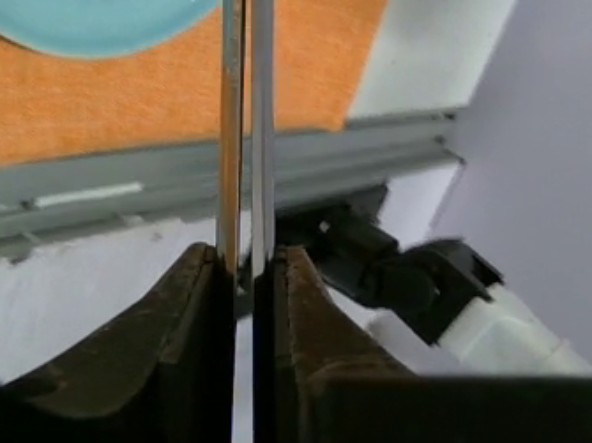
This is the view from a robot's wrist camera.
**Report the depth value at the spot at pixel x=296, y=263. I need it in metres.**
0.131 m

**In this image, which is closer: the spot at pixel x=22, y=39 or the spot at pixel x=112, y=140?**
The spot at pixel x=22, y=39

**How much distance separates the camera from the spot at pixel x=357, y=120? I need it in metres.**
0.593 m

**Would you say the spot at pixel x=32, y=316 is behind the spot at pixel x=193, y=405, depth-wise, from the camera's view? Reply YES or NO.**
YES

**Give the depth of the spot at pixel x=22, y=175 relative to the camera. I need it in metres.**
0.318 m

